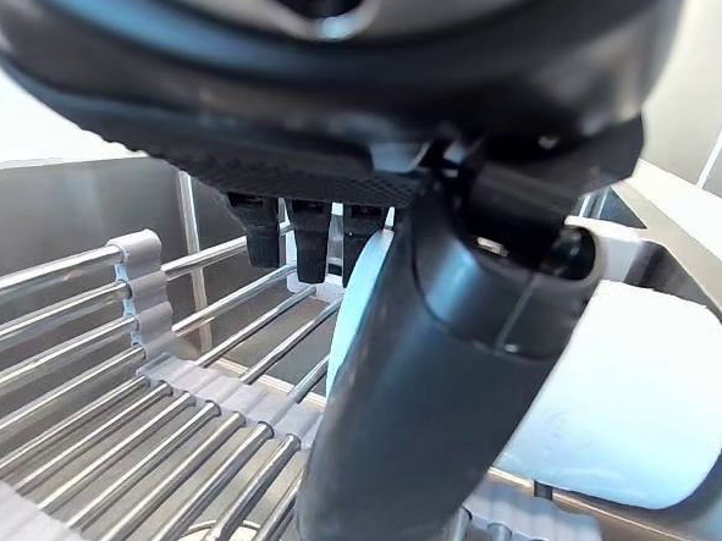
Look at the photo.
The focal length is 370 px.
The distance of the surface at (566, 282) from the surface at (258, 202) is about 9.7 centimetres.
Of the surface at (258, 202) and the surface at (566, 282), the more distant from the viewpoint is the surface at (258, 202).
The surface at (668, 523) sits 9.2 centimetres from the camera.
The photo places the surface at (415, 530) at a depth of 7.7 centimetres.
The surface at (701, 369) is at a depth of 8.6 centimetres.
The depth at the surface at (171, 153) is 6.7 centimetres.
